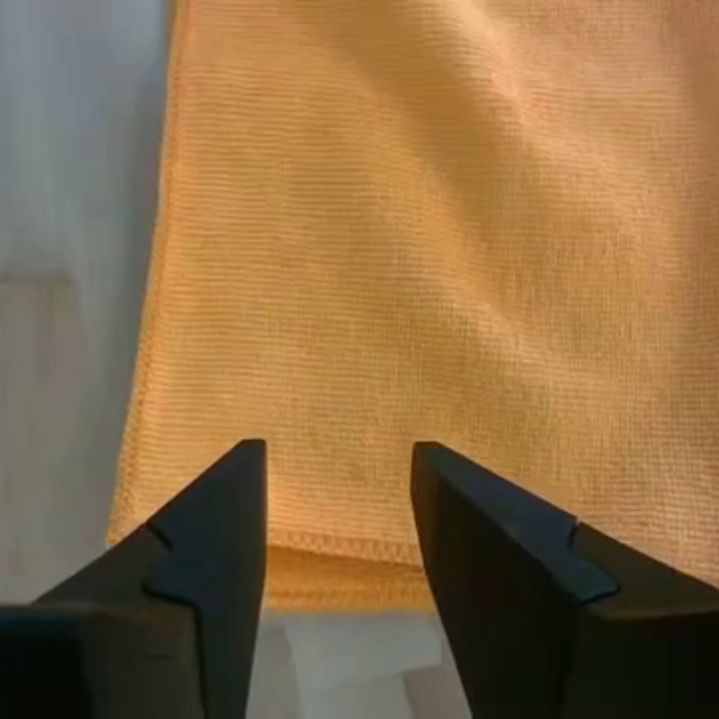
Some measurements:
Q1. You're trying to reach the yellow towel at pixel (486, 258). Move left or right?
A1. right

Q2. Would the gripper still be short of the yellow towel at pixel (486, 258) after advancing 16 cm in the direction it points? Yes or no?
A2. no

